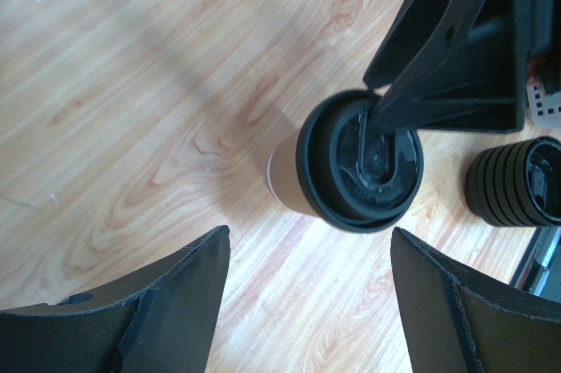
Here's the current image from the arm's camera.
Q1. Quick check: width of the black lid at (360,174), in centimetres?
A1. Approximately 8.0 centimetres.

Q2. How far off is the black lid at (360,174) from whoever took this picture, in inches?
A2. Roughly 7.7 inches.

